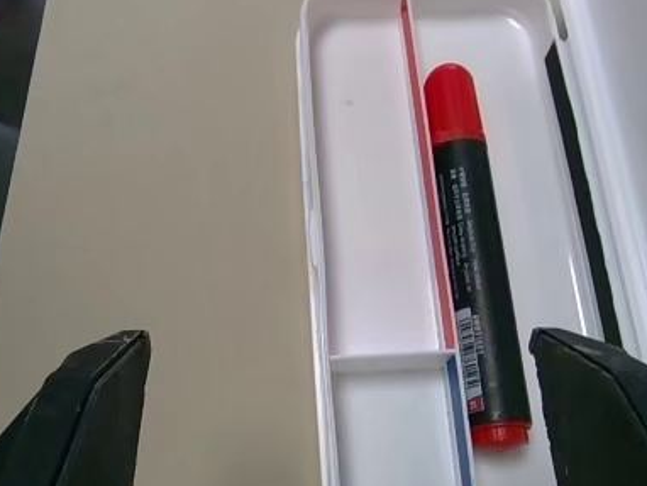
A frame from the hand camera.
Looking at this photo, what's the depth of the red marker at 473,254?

About 19 centimeters

